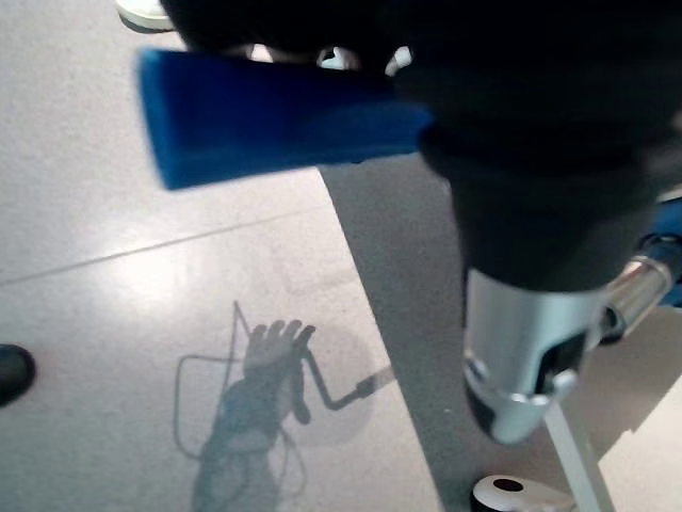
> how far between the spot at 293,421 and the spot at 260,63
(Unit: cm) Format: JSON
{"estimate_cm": 45.1}
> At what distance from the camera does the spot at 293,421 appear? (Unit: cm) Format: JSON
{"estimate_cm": 45.2}
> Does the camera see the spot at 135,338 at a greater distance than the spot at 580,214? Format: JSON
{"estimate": true}
